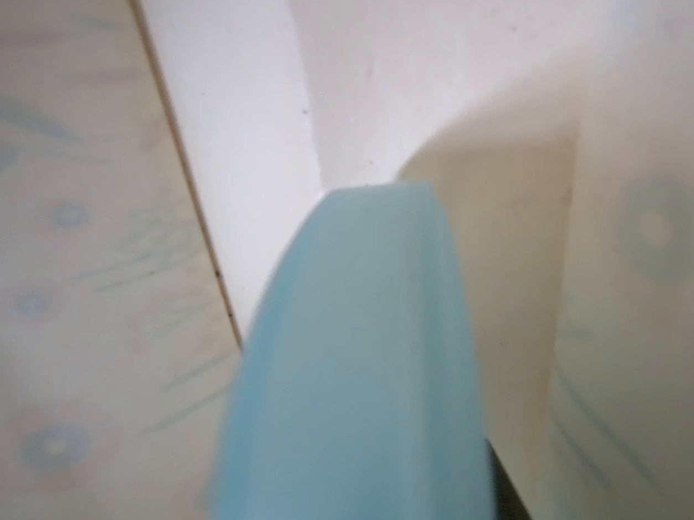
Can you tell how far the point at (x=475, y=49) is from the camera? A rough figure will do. 0.07 metres.
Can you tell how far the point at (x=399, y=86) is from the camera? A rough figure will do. 0.09 metres.
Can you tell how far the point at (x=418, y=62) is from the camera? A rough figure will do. 0.08 metres.
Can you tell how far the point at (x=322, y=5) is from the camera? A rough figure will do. 0.09 metres.
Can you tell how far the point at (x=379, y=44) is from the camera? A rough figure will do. 0.09 metres.
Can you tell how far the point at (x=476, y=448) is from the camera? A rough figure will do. 0.08 metres.
